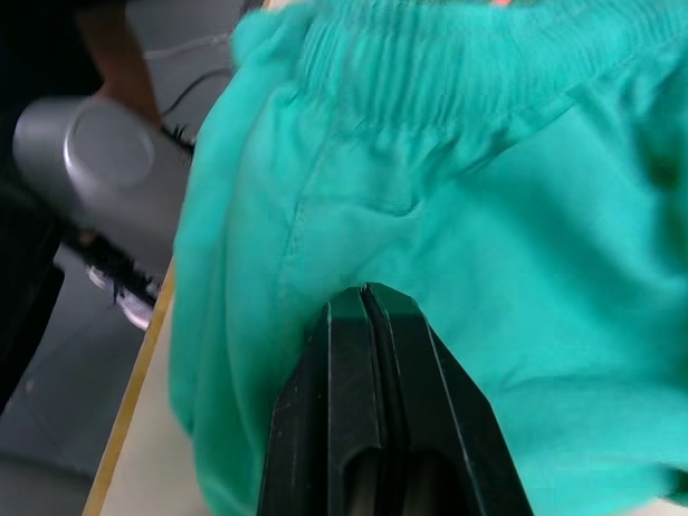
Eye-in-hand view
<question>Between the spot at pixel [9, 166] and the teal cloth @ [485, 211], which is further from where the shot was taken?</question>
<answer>The spot at pixel [9, 166]</answer>
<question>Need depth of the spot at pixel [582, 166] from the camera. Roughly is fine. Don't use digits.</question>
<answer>Four inches</answer>
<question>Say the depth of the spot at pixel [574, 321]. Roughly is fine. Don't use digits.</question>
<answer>Four inches</answer>
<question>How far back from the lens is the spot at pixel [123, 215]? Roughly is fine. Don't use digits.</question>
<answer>Thirteen inches</answer>
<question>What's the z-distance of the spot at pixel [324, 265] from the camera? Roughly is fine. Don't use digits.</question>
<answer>Four inches</answer>
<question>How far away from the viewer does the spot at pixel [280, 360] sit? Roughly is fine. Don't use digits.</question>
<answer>Three inches</answer>
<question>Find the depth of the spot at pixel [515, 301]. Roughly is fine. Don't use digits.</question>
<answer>Four inches</answer>
